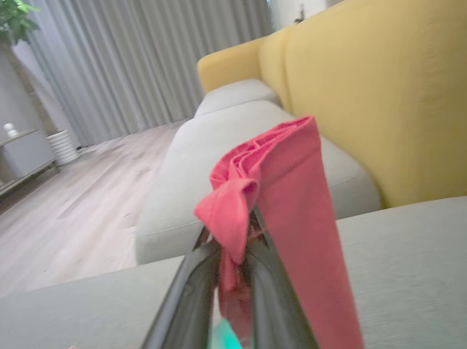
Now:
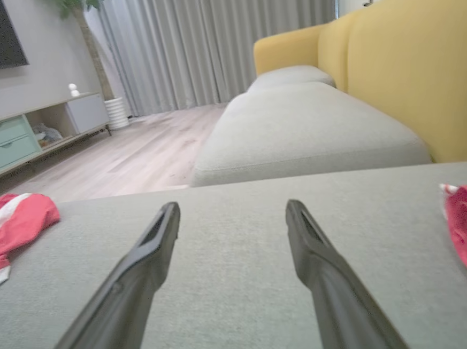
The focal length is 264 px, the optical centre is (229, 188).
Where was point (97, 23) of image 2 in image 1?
[29, 55]
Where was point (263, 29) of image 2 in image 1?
[204, 44]
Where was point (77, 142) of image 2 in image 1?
[22, 185]
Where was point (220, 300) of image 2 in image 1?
out of view
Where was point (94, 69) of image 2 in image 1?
[32, 103]
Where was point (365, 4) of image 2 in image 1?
[297, 19]
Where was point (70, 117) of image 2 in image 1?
[9, 160]
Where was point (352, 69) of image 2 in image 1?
[293, 86]
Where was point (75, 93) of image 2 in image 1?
[12, 133]
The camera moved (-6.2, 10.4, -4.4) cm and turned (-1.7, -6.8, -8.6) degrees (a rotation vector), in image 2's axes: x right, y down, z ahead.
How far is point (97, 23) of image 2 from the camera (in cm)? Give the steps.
Same point in image 1: (29, 55)
Lens distortion: too large to triangulate
Depth ≈ 334.7 cm
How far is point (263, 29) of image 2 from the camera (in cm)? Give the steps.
Same point in image 1: (204, 44)
Lens distortion: small
With the camera's turn undone = (204, 44) rotated by (1.7, 6.8, 8.6) degrees = (258, 34)
Disparity in x = 258 − 263 = -5 px, too small to triangulate
Depth ≈ 318.6 cm
